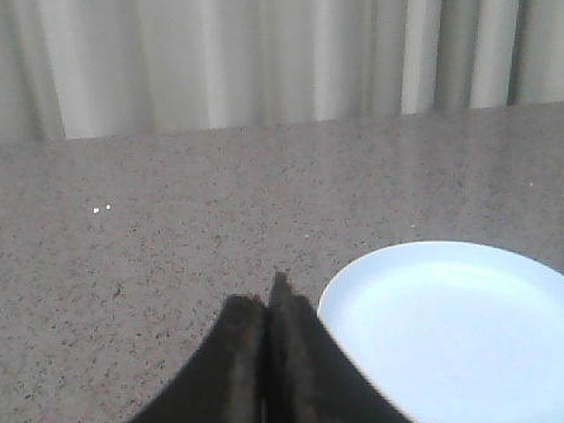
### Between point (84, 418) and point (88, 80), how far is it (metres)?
0.444 metres

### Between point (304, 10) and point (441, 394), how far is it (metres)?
0.474 metres

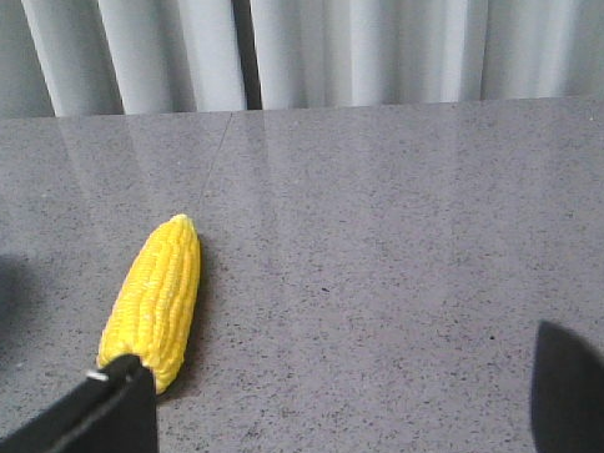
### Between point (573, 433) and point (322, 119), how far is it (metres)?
0.662 metres

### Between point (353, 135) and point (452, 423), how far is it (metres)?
0.405 metres

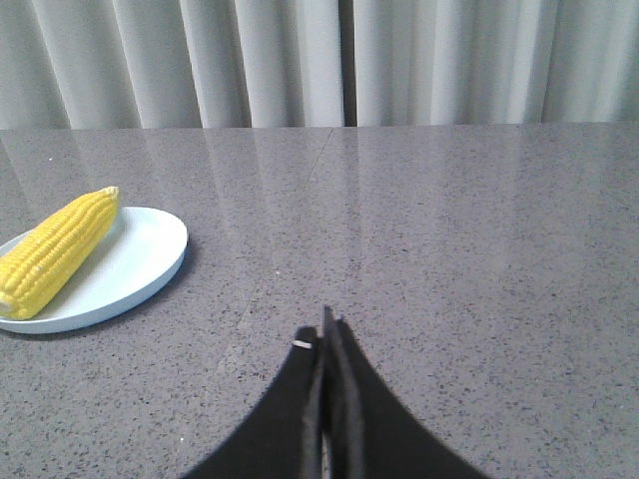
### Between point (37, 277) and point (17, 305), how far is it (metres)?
0.025 metres

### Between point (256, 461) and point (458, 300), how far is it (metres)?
0.341 metres

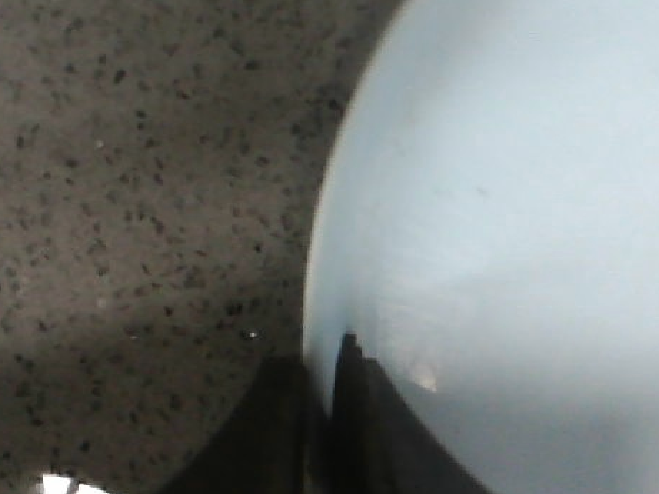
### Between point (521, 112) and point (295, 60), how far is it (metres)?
0.045 metres

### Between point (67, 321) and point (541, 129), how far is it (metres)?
0.098 metres

